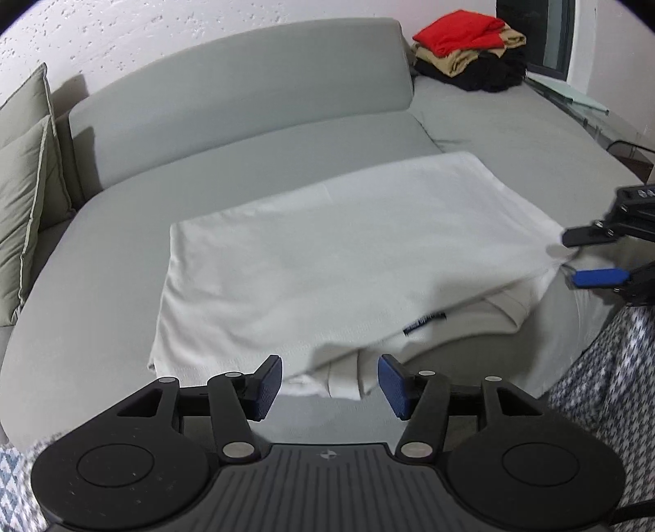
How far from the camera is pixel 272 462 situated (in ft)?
0.185

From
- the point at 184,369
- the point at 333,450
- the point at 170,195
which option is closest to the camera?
the point at 333,450

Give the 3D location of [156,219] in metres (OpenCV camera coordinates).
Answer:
(-0.273, -0.107, 0.415)

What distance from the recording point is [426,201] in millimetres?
345

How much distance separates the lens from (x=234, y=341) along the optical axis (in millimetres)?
232

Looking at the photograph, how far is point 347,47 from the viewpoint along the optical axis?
0.521 m

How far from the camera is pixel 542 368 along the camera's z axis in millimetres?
206

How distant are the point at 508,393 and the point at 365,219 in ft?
0.907

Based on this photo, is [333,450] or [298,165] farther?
[298,165]

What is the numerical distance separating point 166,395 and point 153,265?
32.0cm

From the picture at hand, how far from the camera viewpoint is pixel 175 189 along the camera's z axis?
1.534 ft

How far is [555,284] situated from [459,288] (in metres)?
0.119

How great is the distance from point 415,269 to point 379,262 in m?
0.034

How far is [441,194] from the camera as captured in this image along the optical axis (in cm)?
35.4

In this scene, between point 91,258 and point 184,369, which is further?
point 91,258

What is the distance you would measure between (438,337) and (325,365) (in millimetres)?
85

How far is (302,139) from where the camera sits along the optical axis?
0.520m

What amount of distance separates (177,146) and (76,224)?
0.290 metres

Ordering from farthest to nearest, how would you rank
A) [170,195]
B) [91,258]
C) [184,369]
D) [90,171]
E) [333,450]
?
[90,171] > [170,195] > [91,258] > [184,369] > [333,450]

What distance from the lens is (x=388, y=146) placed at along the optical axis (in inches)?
18.66

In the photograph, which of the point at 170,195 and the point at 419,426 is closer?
the point at 419,426

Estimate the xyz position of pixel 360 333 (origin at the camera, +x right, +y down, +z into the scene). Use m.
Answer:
(0.022, 0.034, 0.224)

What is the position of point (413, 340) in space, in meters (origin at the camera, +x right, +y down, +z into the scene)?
(0.061, 0.038, 0.214)
